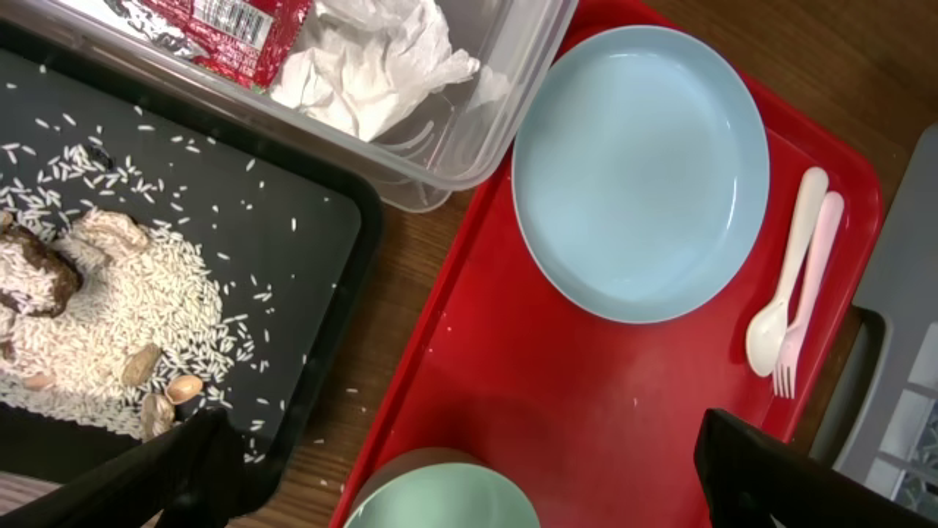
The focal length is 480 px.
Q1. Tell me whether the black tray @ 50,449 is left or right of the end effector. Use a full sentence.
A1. To grasp the black tray @ 50,449, the jaws have to slide left.

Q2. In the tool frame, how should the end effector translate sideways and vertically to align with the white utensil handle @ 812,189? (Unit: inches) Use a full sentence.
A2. The in-plane displacement from the gripper axis to the white utensil handle @ 812,189 amounts to 9.9 in to the right and 1.2 in down.

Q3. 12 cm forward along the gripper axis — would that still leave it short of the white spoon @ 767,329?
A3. yes

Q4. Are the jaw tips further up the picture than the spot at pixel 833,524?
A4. Yes.

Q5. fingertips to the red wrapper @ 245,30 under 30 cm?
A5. yes

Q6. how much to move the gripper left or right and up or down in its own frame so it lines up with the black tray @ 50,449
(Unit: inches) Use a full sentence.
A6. The sideways and vertical offset from the gripper's axis to the black tray @ 50,449 is 8.6 in to the left and 4.8 in down.

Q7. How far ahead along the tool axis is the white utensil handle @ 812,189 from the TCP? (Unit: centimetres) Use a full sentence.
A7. Measured along the approach axis, the fingertips are short of the white utensil handle @ 812,189 by 26.5 cm.

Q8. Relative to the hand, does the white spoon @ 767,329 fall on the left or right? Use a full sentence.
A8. To line up with the white spoon @ 767,329, the gripper must shift right.

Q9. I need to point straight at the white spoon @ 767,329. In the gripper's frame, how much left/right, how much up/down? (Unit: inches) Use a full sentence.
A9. To center the white spoon @ 767,329 on the tool axis, the gripper moves 8.6 in to the right and 4.8 in down.

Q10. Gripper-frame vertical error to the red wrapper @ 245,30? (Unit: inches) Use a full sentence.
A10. For the arm to point straight at the red wrapper @ 245,30, its up/down shift in the gripper's own frame is 2.9 in up.

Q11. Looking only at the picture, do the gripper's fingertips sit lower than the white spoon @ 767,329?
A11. Yes.

